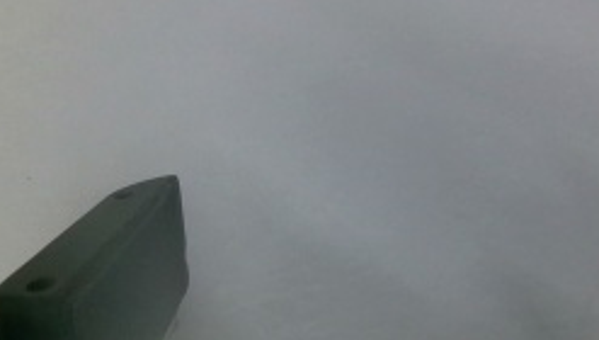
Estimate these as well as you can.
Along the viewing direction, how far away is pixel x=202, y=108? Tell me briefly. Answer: It's roughly 143 millimeters from the lens.
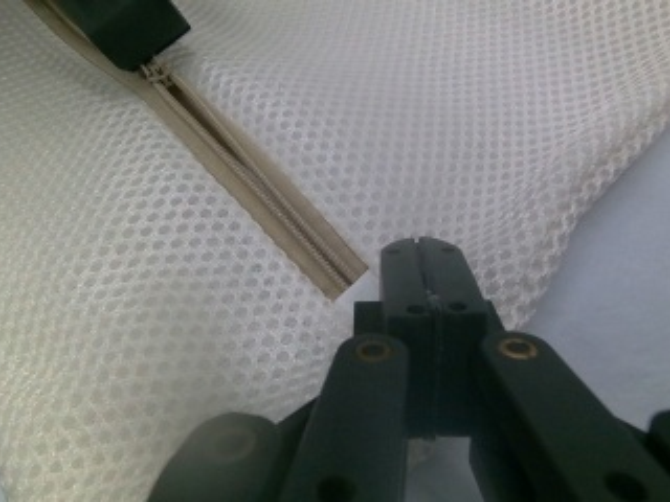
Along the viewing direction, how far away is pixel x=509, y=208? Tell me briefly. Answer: It's roughly 103 millimeters from the lens.
